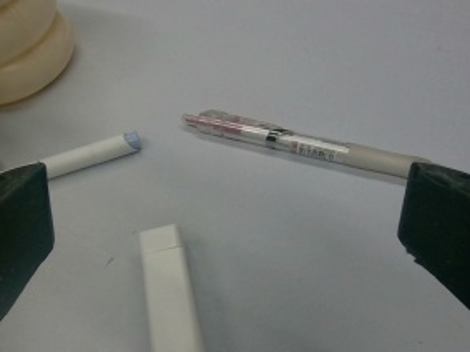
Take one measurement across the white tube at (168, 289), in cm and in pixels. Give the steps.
Actual span ≈ 1.8 cm
Endpoints: (146, 293), (189, 287)
Apparent span = sqrt((189 - 146)^2 + (293 - 287)^2) = 43 px
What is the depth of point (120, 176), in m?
0.209
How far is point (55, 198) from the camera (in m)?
0.207
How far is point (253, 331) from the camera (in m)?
0.151
